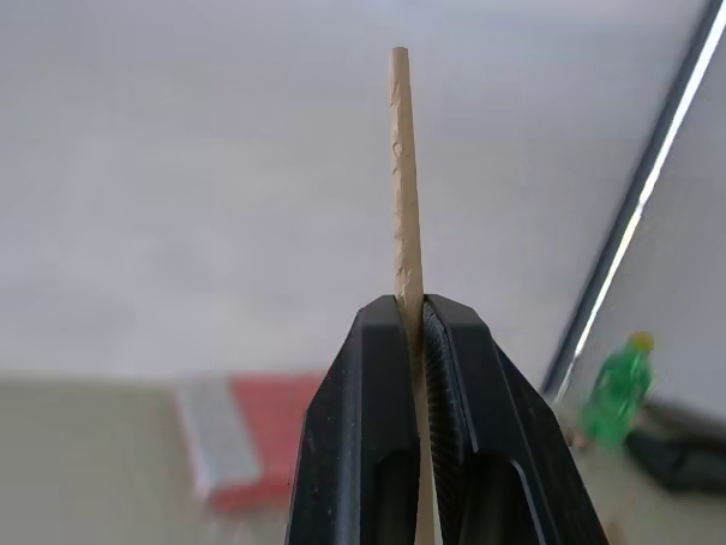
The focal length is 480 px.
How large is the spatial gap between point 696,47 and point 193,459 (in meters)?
1.003

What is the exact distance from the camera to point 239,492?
15.62 inches

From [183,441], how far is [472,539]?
43.0cm

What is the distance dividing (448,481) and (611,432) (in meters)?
0.712

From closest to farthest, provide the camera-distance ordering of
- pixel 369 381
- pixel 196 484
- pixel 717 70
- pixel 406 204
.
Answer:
pixel 369 381 → pixel 406 204 → pixel 196 484 → pixel 717 70

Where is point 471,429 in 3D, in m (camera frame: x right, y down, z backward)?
(0.014, 0.021, -0.062)

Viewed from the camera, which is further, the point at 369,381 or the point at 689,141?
the point at 689,141

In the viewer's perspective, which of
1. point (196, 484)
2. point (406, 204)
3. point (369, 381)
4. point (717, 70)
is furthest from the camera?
point (717, 70)

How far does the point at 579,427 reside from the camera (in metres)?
0.661

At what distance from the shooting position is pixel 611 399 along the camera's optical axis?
679 millimetres

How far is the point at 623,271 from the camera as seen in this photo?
963 mm

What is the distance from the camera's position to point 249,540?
362 millimetres

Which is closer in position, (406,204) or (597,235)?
(406,204)

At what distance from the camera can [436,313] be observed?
3.39 inches

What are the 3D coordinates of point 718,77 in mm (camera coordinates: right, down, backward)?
(634, -349, -839)

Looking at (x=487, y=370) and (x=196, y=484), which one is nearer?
(x=487, y=370)

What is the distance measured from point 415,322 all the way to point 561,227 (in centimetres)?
87.5

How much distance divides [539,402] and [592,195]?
0.917 metres

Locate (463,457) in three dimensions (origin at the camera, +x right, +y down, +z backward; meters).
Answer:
(0.013, 0.024, -0.061)

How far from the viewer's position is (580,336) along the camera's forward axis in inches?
39.24

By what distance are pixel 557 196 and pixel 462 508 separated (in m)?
0.876

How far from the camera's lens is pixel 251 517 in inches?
14.99

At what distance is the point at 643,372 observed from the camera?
0.664m
